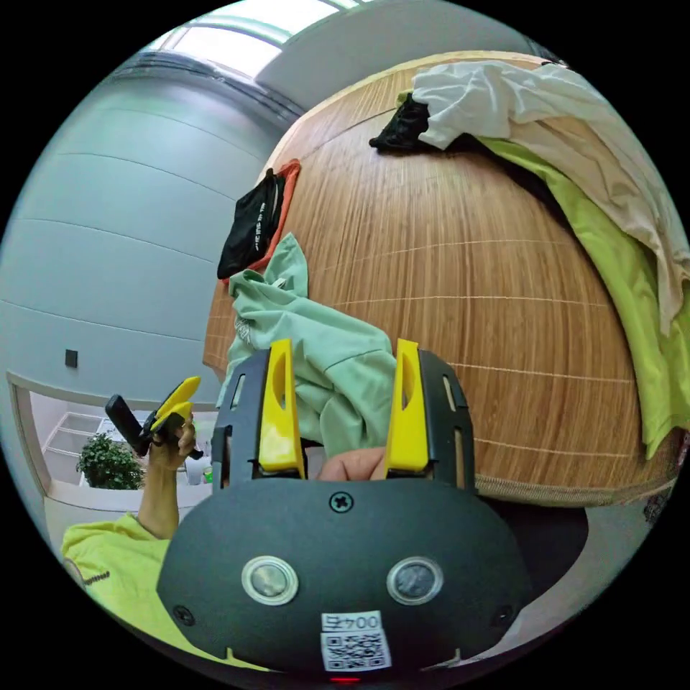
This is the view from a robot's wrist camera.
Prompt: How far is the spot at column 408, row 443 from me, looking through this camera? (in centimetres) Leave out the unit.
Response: 6.6

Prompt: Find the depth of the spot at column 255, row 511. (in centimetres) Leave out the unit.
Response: 4.1

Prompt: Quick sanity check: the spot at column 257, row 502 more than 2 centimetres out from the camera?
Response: Yes.

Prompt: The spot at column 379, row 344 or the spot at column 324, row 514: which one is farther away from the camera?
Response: spot at column 379, row 344

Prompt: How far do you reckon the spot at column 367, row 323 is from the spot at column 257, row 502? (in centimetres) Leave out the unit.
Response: 20.6

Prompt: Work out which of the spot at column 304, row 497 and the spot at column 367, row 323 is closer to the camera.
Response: spot at column 304, row 497

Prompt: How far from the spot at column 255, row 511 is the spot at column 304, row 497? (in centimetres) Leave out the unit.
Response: 1.5

